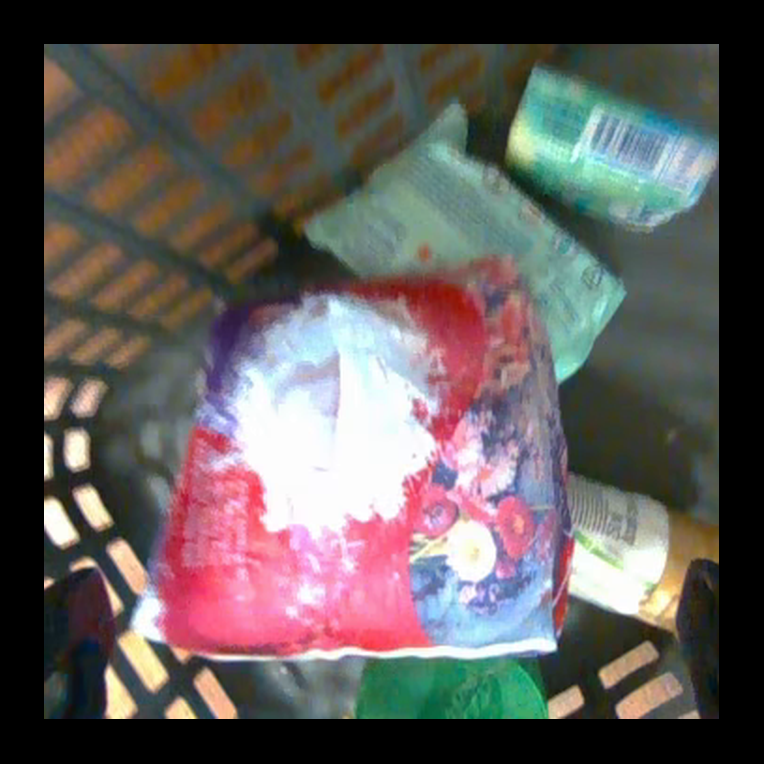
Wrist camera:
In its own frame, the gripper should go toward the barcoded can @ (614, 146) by 79 millimeters to the right and 52 millimeters up.
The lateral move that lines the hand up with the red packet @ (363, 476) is 10 millimeters to the left.
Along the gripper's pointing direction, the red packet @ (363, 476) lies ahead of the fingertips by 70 millimeters.
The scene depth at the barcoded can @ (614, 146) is 225 millimeters.
